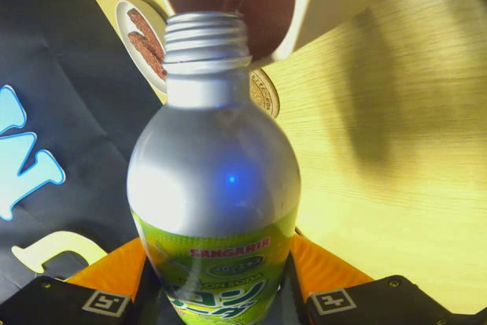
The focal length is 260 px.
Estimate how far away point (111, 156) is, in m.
0.61
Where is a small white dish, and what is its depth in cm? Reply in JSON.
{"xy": [128, 4], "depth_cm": 35.8}
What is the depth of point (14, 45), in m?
0.52
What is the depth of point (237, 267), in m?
0.08
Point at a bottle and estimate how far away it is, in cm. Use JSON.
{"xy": [212, 171], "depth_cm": 7.3}
